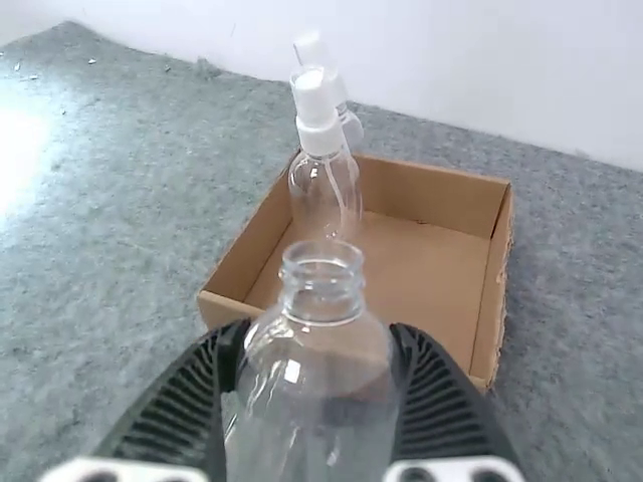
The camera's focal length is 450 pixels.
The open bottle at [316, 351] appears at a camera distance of 114 mm.
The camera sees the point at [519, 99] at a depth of 414 mm.
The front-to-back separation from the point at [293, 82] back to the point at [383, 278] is 101 mm.
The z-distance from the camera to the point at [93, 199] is 390 mm.
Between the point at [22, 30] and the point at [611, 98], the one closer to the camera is the point at [611, 98].
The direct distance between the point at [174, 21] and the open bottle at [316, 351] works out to 544 mm.
